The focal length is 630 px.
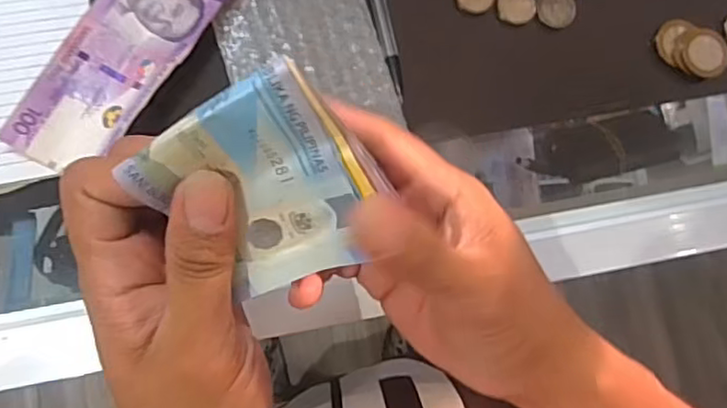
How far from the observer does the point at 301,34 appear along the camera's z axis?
357 mm

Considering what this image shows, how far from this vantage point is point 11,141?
32.8cm

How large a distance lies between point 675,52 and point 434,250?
25.6cm

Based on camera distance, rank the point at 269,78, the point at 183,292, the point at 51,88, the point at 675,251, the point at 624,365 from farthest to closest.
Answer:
the point at 675,251 → the point at 51,88 → the point at 624,365 → the point at 183,292 → the point at 269,78

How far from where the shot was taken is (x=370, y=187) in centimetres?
22.6

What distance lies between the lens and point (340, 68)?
0.358 metres

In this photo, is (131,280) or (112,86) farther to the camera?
(112,86)

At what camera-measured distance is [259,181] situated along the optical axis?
0.739 ft

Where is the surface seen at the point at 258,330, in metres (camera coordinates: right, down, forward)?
(-0.058, 0.070, 0.352)

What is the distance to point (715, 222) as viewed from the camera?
382mm

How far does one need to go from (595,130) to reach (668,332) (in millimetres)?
1006

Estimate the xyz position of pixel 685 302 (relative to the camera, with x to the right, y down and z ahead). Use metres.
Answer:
(0.741, 0.227, 1.447)

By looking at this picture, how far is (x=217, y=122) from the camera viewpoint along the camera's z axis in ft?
0.672

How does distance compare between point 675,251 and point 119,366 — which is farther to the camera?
point 675,251

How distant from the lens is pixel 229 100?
20.2cm

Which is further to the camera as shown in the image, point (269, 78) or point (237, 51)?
point (237, 51)

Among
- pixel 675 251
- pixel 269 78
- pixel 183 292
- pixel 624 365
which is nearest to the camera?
pixel 269 78

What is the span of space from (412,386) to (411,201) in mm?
181

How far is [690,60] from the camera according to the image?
37.9 centimetres

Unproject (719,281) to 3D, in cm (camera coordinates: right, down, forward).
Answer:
(82.6, 18.0, 145.7)

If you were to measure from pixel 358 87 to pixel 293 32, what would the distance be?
0.158 feet

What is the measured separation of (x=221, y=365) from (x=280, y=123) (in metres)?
0.086

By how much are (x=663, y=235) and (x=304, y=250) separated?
0.238 m
